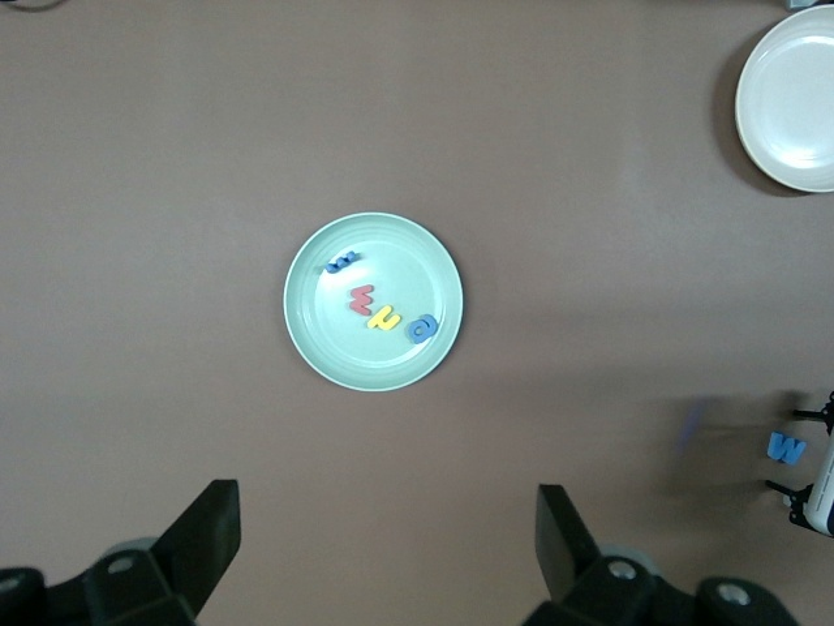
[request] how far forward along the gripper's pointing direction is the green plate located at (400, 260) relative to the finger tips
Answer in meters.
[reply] 0.423 m in the pointing direction.
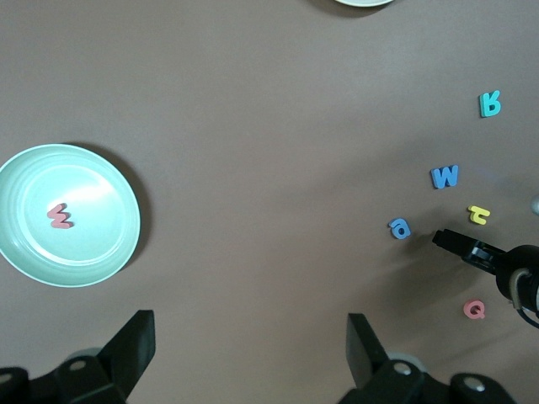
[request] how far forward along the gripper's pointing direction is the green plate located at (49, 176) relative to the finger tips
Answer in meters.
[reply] 0.286 m in the pointing direction.
